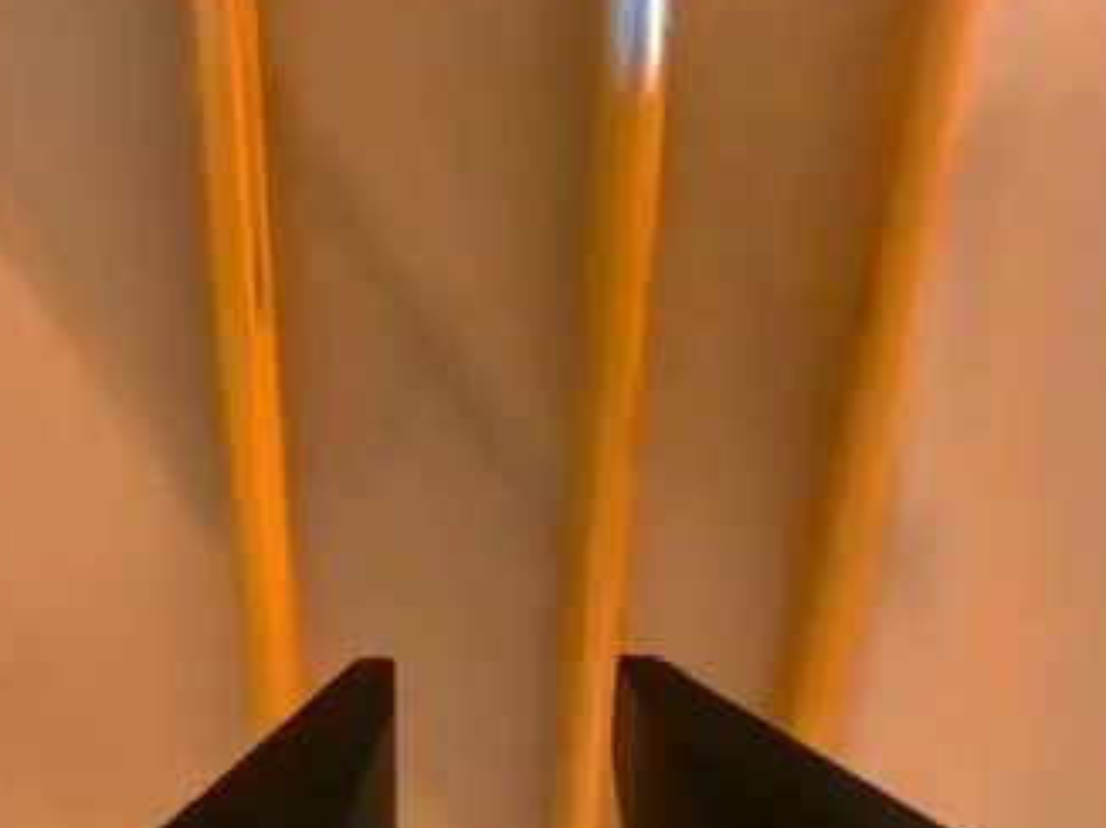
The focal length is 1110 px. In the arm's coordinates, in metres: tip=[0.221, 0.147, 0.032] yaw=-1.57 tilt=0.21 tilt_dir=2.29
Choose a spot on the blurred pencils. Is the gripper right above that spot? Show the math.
Blurred pencils: at (608, 344)
Where the gripper would land: (533, 518)
Offset right in the picture ~ 0.007 m
Offset up in the picture ~ 0.025 m
Picture right, in the arm's axes = (cos(yaw), sin(yaw)) = (cos(-1.57), sin(-1.57)) = (0.001, -1.000)
Picture up, in the arm's axes = (-sin(yaw), cos(yaw)) = (1.000, 0.001)
Move = offset right * picture right + offset up * picture up = 0.007 * (0.001, -1.000) + 0.025 * (1.000, 0.001) = (0.025, -0.007) m
Goal = tip + move = (0.221, 0.147) + (0.025, -0.007) = (0.246, 0.140) m
Distance to move = sqrt(0.025**2 + (-0.007)**2) = 0.026 m
Lined up (within 0.02 m)? 0.026 >= 0.02, so no
